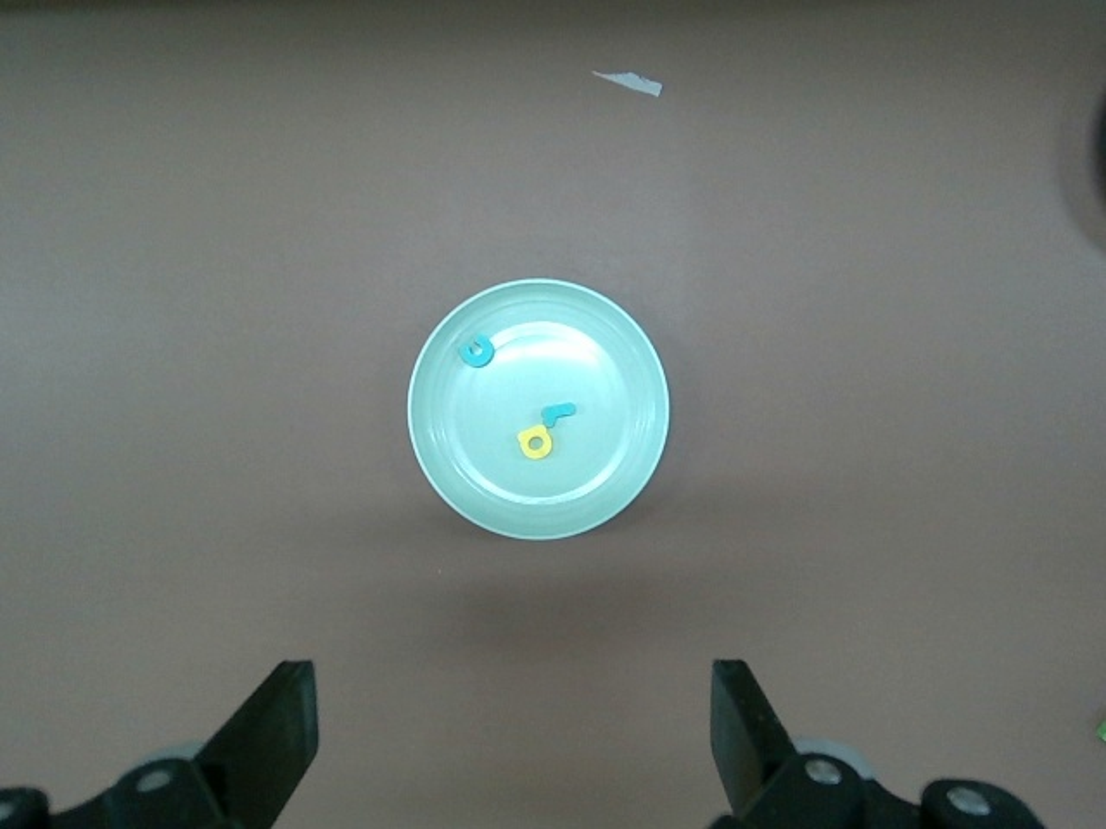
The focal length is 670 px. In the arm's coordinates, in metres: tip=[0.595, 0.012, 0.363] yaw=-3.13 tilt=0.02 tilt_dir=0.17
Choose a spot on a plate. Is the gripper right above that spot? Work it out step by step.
Plate: pixel (540, 389)
Where the gripper would land: (555, 458)
Gap right in the image: about -0.011 m
Gap up in the image: about 0.054 m
Image right, in the arm's axes = (cos(yaw), sin(yaw)) = (cos(-3.13), sin(-3.13)) = (-1.000, -0.012)
Image up, in the arm's axes = (-sin(yaw), cos(yaw)) = (0.012, -1.000)
Move = gap right * image right + gap up * image up = -0.011 * (-1.000, -0.012) + 0.054 * (0.012, -1.000) = (0.012, -0.054) m
Target = tip + move = (0.595, 0.012) + (0.012, -0.054) = (0.607, -0.042) m
Distance to move = sqrt(0.012^2 + (-0.054)^2) = 0.055 m
Lined up (within 0.02 m)? 0.055 >= 0.02, so no
